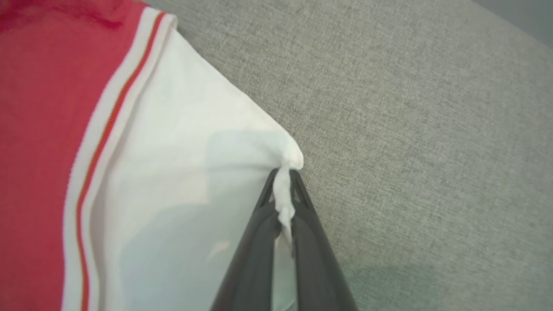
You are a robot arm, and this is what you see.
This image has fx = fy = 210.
pixel [195, 144] camera distance: 9.3 centimeters.
lens-to-pixel [40, 93] distance: 8.5 centimeters.
larger camera distance pixel [67, 169] or pixel [391, 77]: Pixel [391, 77].
pixel [179, 234] depth: 9.0 centimeters.
depth to pixel [387, 238]: 10.3 centimeters.
pixel [40, 93] → pixel [158, 188] length: 6.5 centimeters.
